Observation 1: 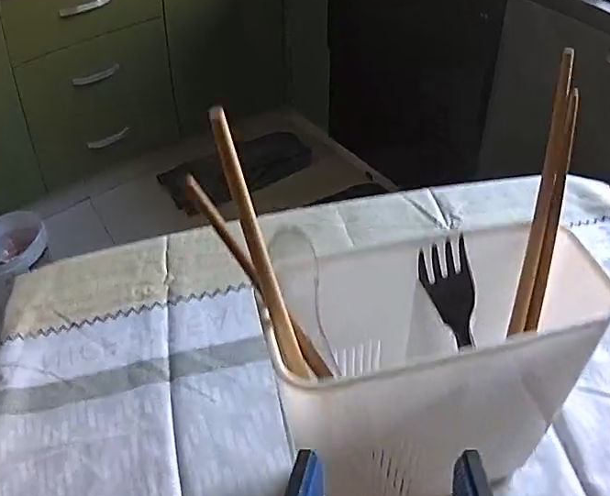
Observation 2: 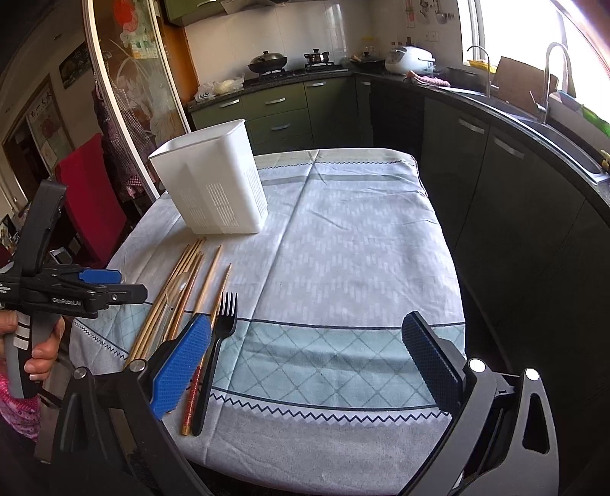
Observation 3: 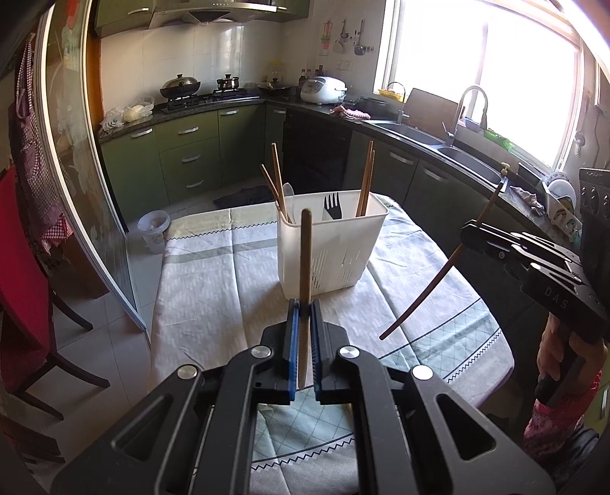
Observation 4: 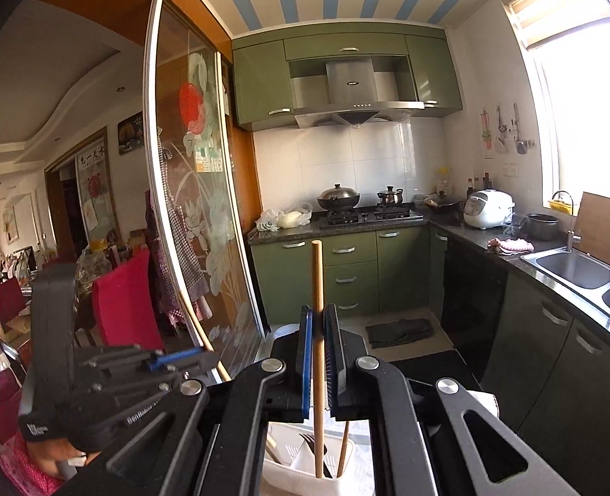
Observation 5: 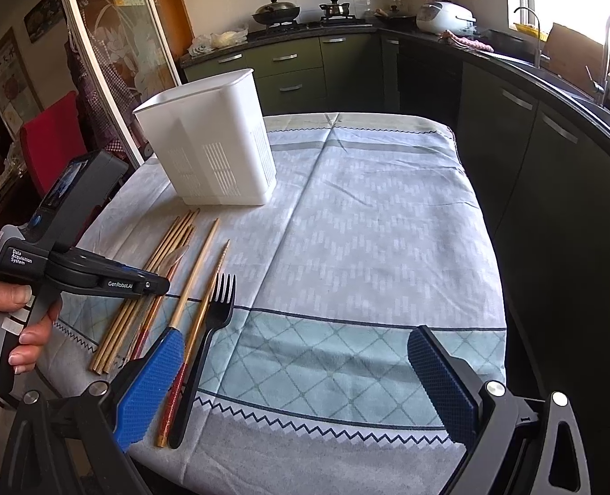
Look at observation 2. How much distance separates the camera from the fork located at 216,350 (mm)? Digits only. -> 227
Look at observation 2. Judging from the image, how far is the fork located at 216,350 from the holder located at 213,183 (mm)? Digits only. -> 207
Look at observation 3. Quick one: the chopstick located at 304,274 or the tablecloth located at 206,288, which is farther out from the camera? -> tablecloth
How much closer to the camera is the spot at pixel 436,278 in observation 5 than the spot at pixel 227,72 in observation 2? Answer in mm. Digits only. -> 1383
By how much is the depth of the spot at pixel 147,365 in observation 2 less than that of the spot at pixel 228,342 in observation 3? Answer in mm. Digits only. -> 247
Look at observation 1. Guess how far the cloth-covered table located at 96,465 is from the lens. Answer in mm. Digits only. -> 334
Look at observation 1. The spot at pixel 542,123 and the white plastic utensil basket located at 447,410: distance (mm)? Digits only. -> 1019
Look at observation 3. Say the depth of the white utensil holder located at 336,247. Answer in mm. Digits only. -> 315
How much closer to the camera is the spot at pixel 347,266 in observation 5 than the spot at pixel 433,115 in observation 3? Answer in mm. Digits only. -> 877
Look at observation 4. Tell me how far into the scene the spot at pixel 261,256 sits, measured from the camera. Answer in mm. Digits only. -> 1828
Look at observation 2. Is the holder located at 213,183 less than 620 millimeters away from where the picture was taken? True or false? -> true
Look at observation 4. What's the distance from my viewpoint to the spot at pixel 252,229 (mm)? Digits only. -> 1994
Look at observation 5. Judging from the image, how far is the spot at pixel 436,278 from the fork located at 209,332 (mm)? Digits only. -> 215
